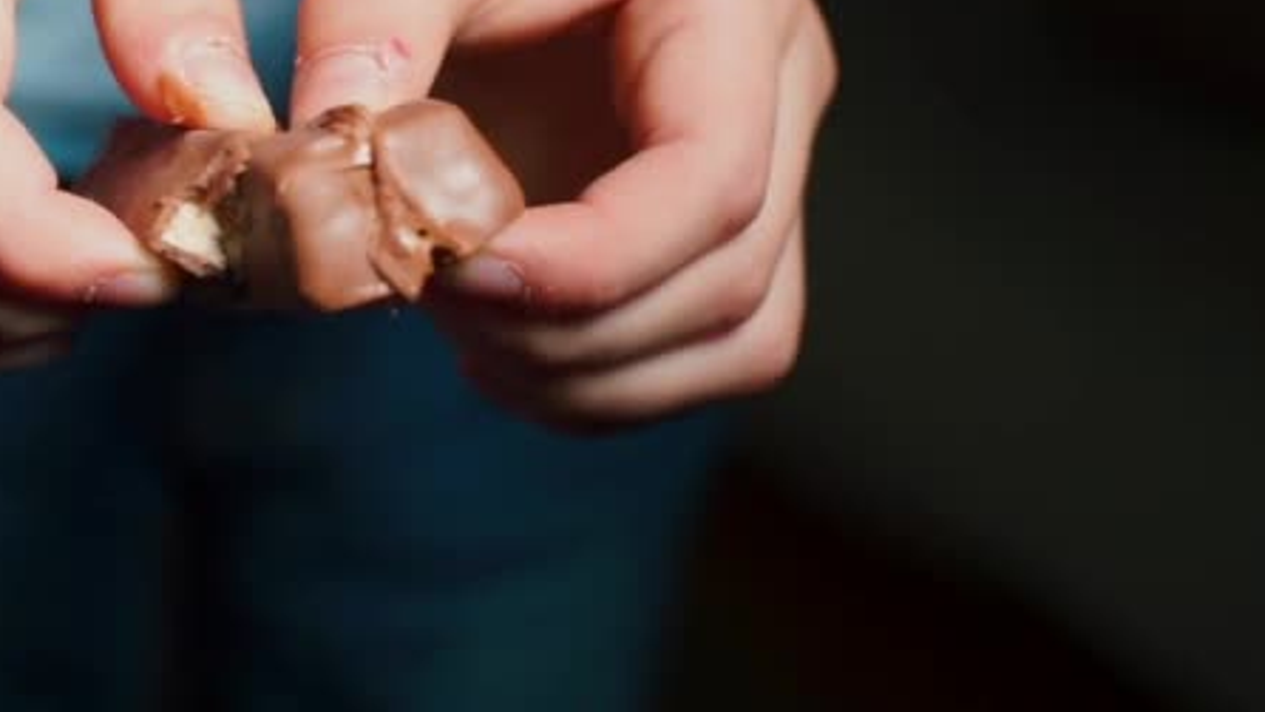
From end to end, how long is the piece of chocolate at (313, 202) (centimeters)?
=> about 7.0 cm
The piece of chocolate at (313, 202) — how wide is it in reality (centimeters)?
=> about 2.9 cm
